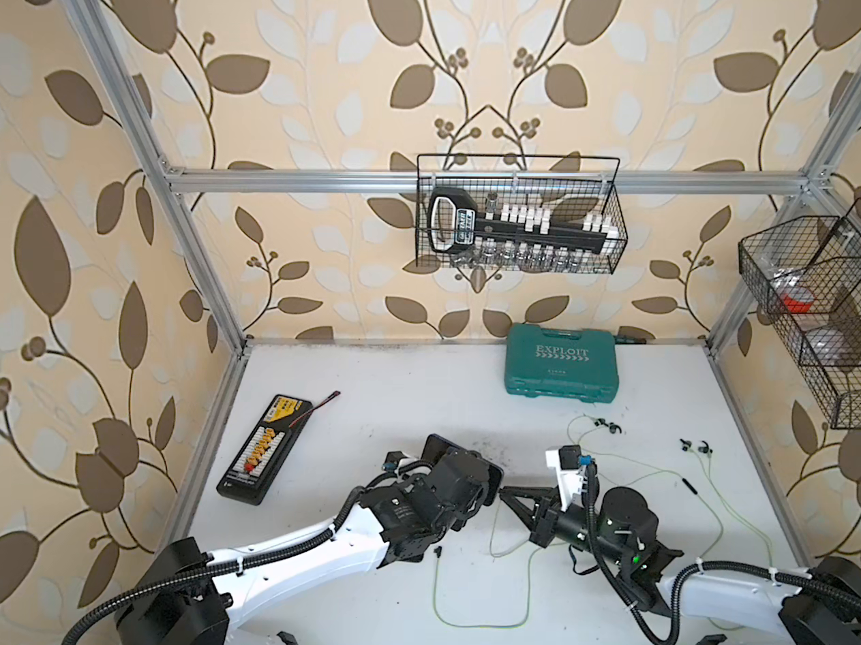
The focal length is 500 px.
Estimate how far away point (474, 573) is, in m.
0.88
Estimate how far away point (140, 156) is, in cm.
88.9
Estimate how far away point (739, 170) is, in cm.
93.5
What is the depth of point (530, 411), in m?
1.10
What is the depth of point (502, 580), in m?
0.87
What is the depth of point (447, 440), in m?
0.84
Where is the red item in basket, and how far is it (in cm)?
(798, 300), 82.2 cm
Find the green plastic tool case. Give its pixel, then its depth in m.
(583, 366), 1.127 m
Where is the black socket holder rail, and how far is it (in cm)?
(506, 233), 84.8 cm
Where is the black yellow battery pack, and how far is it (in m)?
(252, 473), 0.957 m
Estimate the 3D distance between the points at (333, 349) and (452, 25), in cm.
71.2
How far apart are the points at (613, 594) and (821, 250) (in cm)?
71.2
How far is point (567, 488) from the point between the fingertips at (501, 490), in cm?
11.4
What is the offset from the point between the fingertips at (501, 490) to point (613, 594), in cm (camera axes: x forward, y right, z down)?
-14.8, 12.9, 10.7
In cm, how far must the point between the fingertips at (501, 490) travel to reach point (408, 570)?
23.3
